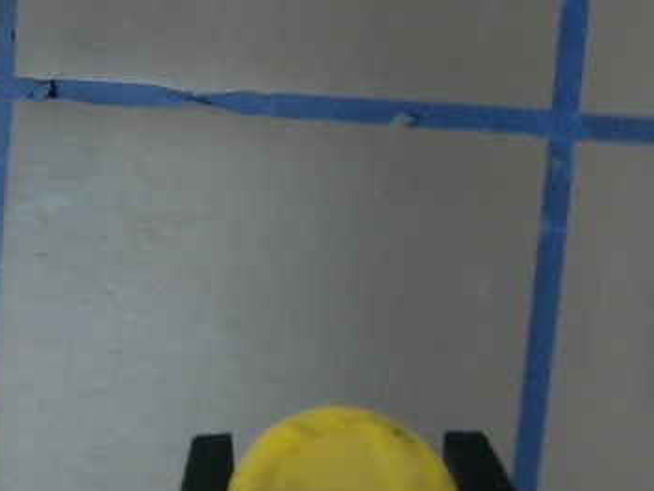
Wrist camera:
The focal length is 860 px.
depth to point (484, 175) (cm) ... 33.5
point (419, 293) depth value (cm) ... 34.6
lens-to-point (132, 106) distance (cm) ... 36.1
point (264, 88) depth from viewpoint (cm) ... 34.8
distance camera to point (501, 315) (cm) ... 34.0
